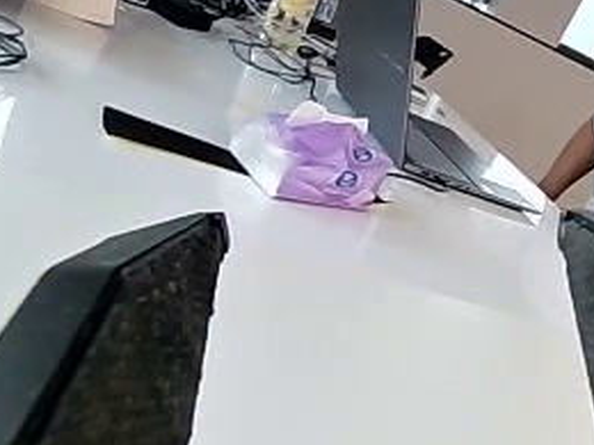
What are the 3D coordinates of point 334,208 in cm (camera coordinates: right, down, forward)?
(3.6, -1.3, 64.7)

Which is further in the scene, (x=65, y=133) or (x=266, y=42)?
(x=266, y=42)

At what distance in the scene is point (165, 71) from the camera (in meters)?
0.797

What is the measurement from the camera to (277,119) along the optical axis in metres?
0.625

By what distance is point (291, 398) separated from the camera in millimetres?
376

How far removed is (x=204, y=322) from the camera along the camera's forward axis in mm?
98

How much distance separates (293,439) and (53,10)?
2.134 feet

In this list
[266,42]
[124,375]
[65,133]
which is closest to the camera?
[124,375]

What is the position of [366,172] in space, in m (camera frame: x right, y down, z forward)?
(0.065, -0.047, 0.638)

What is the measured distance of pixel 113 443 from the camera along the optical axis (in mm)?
71

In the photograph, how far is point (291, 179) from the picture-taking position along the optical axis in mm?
604

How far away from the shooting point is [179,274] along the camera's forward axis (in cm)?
8.9

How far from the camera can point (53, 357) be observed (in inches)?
2.61

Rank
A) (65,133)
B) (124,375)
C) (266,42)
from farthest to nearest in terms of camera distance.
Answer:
(266,42) → (65,133) → (124,375)

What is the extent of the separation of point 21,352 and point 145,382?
1.5 centimetres

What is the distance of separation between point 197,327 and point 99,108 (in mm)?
551

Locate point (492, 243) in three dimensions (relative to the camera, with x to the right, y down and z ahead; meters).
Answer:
(0.219, 0.023, 0.759)

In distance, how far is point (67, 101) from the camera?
1.971 feet

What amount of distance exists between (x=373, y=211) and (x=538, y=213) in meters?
0.395

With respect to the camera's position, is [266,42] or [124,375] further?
[266,42]

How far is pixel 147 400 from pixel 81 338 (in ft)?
0.048

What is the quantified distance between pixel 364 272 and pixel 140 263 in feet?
1.567
